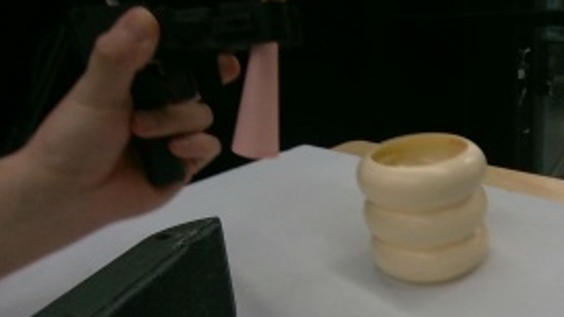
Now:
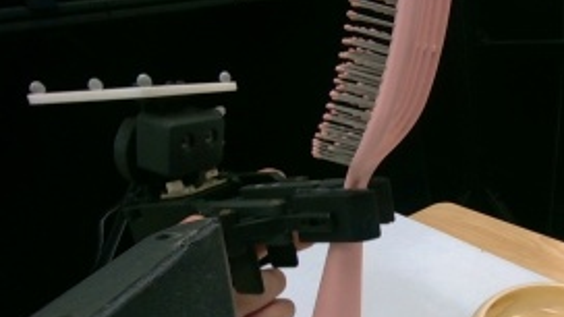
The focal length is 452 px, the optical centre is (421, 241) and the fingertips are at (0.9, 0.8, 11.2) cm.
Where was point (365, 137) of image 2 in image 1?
out of view
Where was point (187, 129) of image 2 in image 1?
out of view
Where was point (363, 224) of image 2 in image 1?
[278, 28]
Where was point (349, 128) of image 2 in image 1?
out of view
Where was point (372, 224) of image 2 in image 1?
[284, 30]
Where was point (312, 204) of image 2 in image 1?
[234, 9]
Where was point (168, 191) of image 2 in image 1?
[108, 5]
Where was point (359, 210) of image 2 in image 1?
[274, 14]
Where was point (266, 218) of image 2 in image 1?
[196, 18]
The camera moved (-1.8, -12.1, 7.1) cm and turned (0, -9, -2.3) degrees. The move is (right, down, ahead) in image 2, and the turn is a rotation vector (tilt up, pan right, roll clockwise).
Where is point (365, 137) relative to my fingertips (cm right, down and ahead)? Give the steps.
Same point in image 1: out of view, so can't triangulate
Depth by eye ≈ 18.9 cm
Right of the camera = (x − centre x) × depth / focal length = (365 − 421) × 18.9 / 452 = -2.3 cm
Down from the camera = (y − centre y) × depth / focal length = (137 − 241) × 18.9 / 452 = -4.3 cm
From the fingertips = (right, down, depth) − fingertips = (-2.3, -4.3, 18.9) − (0.9, 0.8, 11.2) = (-3.2, -5.1, 7.7) cm
Between the fingers? no
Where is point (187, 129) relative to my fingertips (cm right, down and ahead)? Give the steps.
Same point in image 1: out of view, so can't triangulate
Depth by eye ≈ 22.2 cm
Right of the camera = (x − centre x) × depth / focal length = (187 − 421) × 22.2 / 452 = -11.5 cm
Down from the camera = (y − centre y) × depth / focal length = (129 − 241) × 22.2 / 452 = -5.5 cm
From the fingertips = (right, down, depth) − fingertips = (-11.5, -5.5, 22.2) − (0.9, 0.8, 11.2) = (-12.4, -6.3, 11.0) cm
Between the fingers? no
